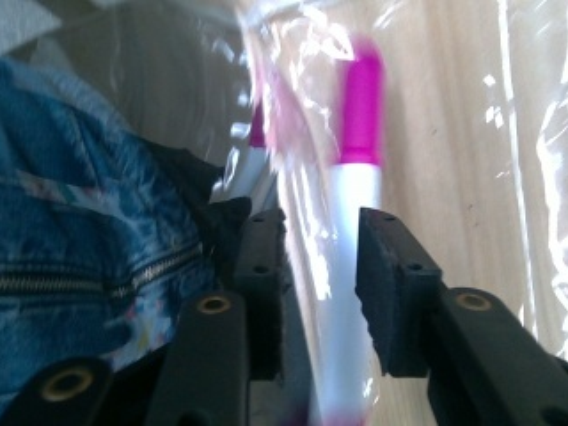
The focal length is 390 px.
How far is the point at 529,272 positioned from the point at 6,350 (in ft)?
0.78

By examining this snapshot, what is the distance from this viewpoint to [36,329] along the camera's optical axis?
0.605 ft

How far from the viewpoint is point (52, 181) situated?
0.22 m

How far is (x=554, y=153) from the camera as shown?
0.16 m

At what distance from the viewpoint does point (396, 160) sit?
176 millimetres

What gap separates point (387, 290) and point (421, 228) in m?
0.10

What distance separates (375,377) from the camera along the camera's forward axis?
0.19m

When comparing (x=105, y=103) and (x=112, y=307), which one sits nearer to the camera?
(x=112, y=307)

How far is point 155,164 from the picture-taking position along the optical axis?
0.26 metres

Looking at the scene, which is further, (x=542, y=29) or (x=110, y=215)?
(x=110, y=215)

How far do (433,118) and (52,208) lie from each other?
203 mm

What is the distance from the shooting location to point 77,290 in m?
0.21

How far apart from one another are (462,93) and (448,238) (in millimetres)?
65

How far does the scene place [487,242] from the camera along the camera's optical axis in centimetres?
17.2

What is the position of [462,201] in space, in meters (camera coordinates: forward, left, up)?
(0.172, -0.080, 0.005)

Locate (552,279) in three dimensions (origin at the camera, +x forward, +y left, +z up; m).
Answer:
(0.167, -0.118, -0.029)

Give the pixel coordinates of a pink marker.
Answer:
(354,233)

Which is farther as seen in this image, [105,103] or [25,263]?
[105,103]
